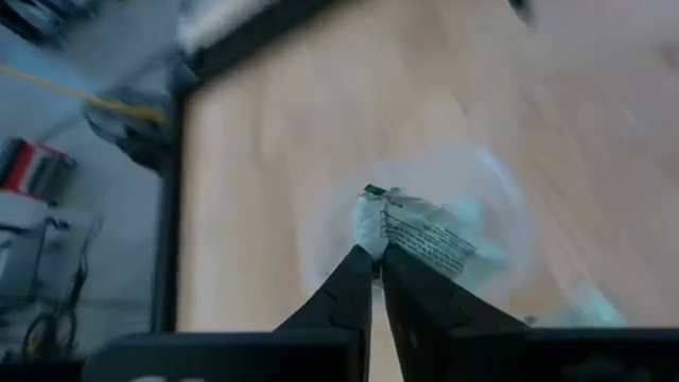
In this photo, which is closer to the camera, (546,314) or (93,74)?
(546,314)

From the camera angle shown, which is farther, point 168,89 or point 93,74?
point 93,74

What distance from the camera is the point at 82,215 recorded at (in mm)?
2240

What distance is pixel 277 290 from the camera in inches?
11.91

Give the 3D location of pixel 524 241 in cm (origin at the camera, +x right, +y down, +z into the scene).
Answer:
(11.8, 3.0, 22.1)

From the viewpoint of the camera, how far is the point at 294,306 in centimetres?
29.0

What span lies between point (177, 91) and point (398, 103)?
32.5 cm

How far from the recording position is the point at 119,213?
203.1 cm

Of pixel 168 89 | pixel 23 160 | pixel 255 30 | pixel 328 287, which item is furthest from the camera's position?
pixel 23 160

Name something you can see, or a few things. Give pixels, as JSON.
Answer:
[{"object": "clear bin", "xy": [499, 191]}, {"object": "packet", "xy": [419, 236]}]

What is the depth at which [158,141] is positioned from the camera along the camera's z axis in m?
0.432

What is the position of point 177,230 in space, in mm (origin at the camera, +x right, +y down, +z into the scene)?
(-189, 41, 393)

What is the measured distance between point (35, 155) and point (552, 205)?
330.9 cm

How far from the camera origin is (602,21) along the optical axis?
24.0 centimetres

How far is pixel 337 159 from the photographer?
314 mm

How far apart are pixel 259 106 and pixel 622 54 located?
326 millimetres

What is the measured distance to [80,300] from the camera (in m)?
1.953

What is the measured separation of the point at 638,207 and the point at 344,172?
20.4 cm
